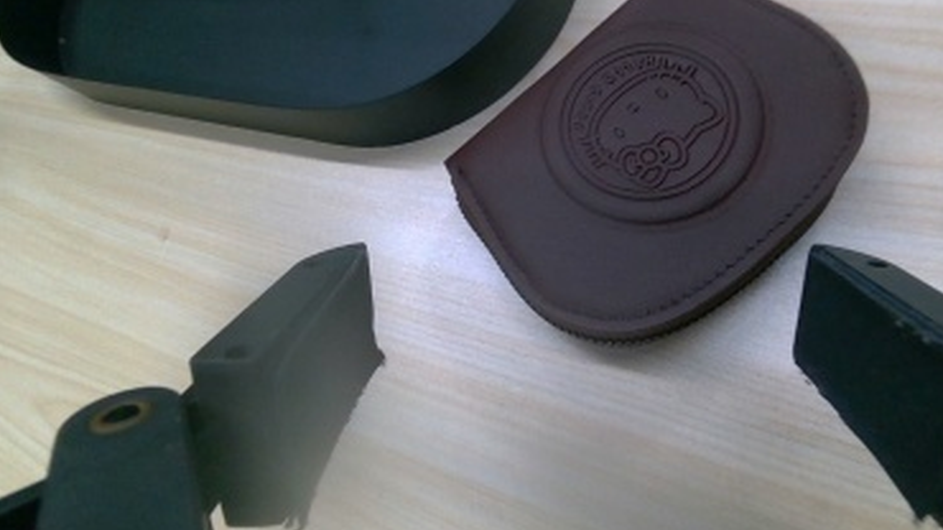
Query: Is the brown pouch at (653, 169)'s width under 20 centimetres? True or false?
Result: true
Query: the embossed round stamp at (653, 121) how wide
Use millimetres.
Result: Approximately 58 millimetres.
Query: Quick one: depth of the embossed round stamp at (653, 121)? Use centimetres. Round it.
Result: Looks like 15 centimetres.
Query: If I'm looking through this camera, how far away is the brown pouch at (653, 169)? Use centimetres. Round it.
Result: Around 15 centimetres.
